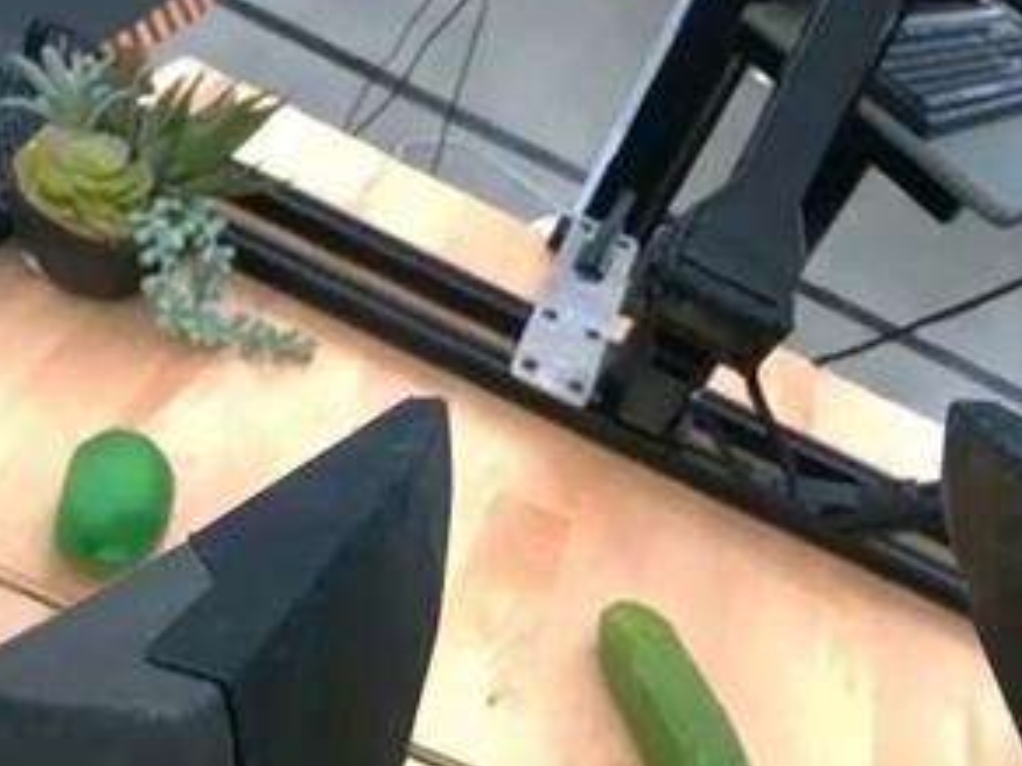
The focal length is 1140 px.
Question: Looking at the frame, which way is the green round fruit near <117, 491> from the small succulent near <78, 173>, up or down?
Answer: down

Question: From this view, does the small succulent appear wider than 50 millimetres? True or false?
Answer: true

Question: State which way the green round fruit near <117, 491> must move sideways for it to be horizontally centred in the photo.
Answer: right

